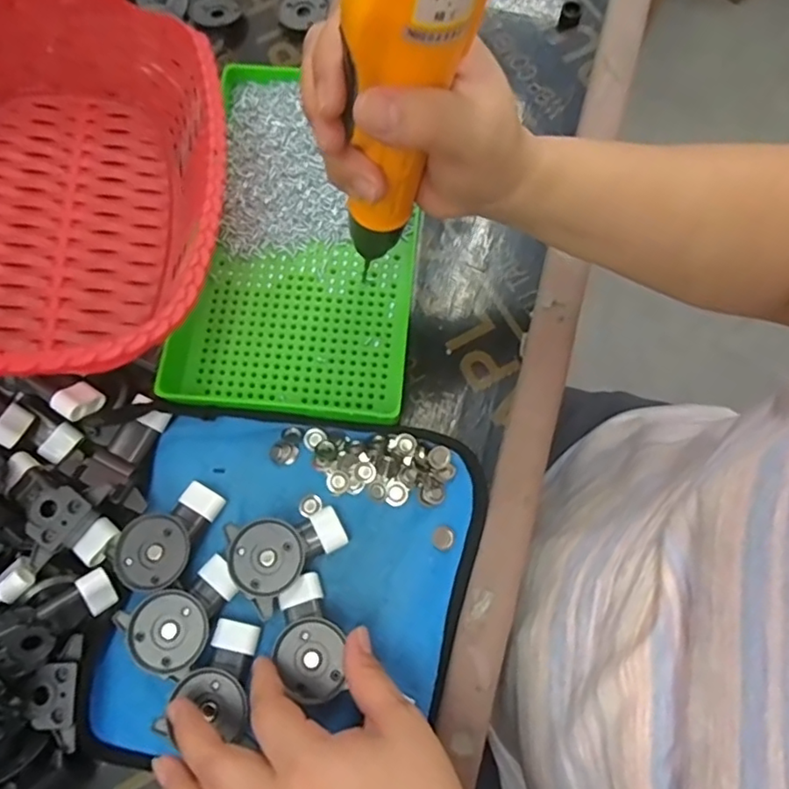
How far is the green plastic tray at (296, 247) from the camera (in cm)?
39.1
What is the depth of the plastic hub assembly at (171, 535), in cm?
34.7
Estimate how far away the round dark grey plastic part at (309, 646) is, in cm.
32.8
